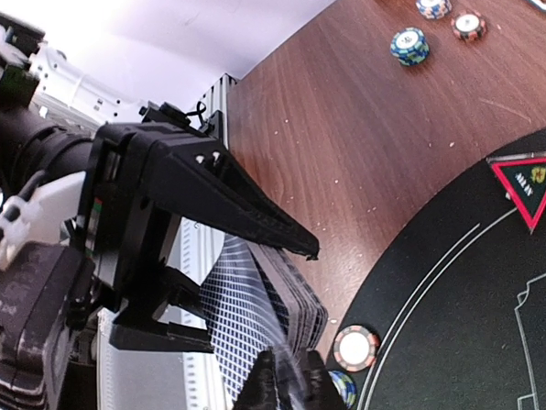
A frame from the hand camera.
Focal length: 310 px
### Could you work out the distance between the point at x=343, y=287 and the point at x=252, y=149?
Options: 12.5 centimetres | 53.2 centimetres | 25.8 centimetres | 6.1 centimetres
25.8 centimetres

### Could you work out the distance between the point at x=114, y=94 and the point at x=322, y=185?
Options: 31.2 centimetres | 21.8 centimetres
31.2 centimetres

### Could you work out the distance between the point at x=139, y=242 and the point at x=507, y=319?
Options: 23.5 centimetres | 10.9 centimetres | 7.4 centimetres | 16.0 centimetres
23.5 centimetres

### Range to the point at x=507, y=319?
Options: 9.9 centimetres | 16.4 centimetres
16.4 centimetres

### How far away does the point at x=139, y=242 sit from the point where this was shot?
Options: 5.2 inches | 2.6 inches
5.2 inches

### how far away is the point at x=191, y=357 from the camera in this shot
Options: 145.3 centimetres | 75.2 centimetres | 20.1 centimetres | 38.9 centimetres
38.9 centimetres

